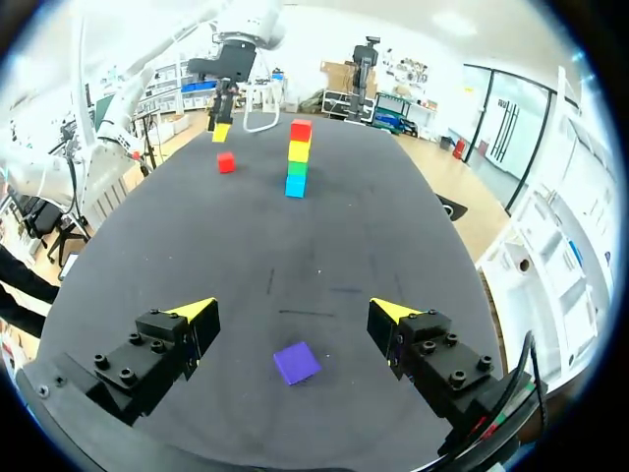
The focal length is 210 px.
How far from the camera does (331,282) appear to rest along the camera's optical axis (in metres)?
0.238

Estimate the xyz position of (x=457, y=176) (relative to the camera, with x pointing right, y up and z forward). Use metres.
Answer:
(2.562, 0.865, 2.619)

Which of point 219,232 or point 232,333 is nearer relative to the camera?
point 232,333

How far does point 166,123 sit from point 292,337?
11.828 feet

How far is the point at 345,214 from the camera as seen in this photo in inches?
13.04

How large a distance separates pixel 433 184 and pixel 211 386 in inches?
111.77

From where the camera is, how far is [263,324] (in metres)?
0.194

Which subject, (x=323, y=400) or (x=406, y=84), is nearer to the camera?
(x=323, y=400)

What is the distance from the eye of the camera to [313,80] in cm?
344.2

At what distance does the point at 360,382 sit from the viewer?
0.155 meters

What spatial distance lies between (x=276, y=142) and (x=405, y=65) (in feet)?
15.570

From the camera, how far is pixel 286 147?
51.0 centimetres

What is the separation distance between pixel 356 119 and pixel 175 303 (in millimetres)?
2885

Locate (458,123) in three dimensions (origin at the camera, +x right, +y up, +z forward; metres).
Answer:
(3.716, 2.502, 3.370)

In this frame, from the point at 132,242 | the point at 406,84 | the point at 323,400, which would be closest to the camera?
the point at 323,400

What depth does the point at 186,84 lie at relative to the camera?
11.448ft

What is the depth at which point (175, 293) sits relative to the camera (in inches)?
7.88
